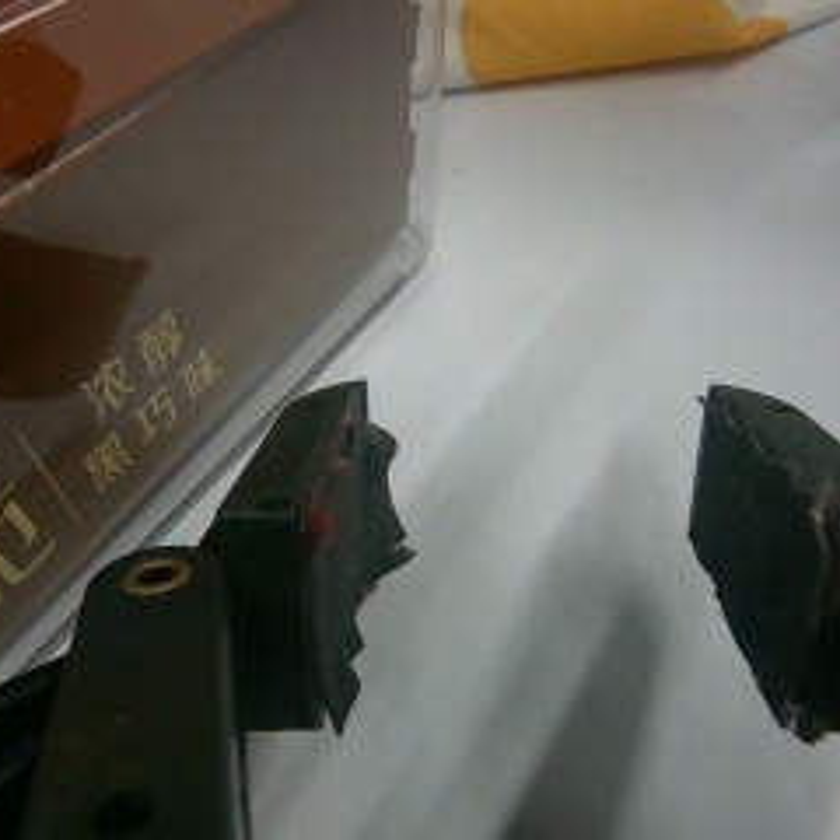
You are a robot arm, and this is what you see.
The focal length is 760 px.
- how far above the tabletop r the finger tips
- 20 mm
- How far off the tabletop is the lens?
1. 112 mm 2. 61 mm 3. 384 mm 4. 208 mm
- 1.
